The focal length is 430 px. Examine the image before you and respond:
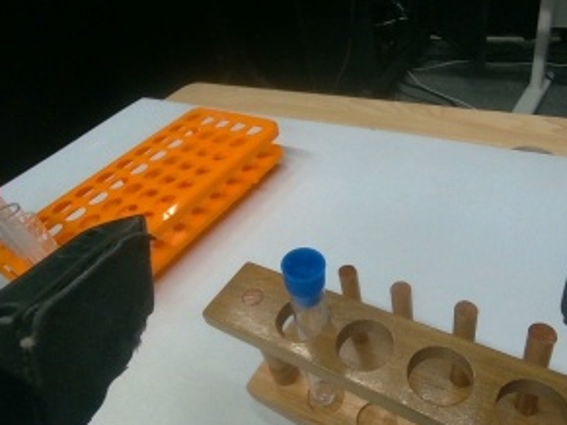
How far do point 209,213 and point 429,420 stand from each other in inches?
10.39

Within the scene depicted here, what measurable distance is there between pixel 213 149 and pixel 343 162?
12.4 centimetres

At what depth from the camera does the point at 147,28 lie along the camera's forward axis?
1418mm

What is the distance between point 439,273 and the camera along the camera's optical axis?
28.3 centimetres

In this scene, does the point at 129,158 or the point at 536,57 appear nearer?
the point at 129,158

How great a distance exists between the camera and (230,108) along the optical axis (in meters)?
0.61

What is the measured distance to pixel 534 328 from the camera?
0.16 meters

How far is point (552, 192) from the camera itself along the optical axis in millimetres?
312

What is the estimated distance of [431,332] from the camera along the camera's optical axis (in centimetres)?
16.0

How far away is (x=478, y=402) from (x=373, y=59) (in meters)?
1.63

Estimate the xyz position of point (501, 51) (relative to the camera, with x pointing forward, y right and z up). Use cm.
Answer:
(188.5, 101.4, 74.8)

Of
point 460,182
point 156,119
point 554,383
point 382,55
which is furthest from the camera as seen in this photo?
point 382,55

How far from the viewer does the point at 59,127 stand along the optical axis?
1.21 meters

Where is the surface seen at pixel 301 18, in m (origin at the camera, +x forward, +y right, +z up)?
(1.488, 0.064, 0.688)

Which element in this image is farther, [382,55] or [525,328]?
[382,55]

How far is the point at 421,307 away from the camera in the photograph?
267mm

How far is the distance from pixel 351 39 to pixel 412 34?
55.5 centimetres
